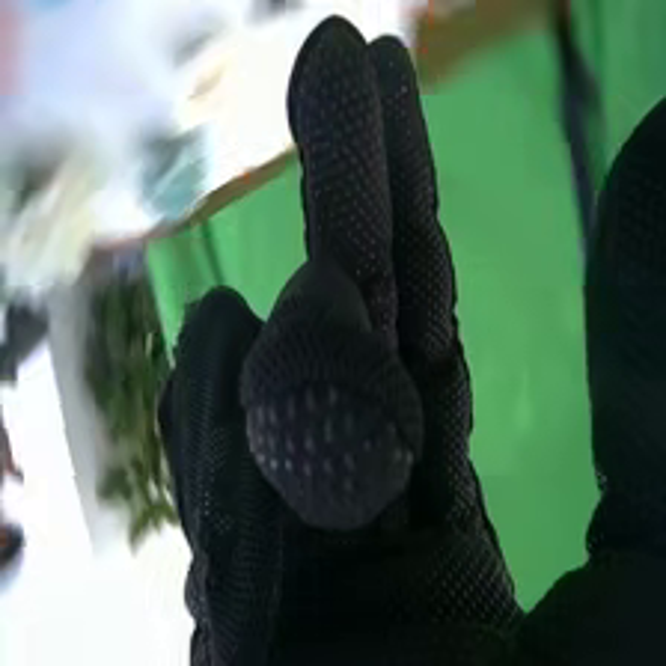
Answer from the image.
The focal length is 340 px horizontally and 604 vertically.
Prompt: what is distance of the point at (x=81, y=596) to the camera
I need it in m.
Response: The z-distance from the camera to the point at (x=81, y=596) is 2.43 m.

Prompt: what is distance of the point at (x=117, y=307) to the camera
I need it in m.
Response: The z-distance from the camera to the point at (x=117, y=307) is 2.62 m.

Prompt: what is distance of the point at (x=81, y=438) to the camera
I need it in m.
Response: The z-distance from the camera to the point at (x=81, y=438) is 2.45 m.

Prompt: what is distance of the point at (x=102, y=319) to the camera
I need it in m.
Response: The z-distance from the camera to the point at (x=102, y=319) is 2.60 m.

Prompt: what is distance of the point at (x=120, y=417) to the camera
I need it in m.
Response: The z-distance from the camera to the point at (x=120, y=417) is 2.61 m.

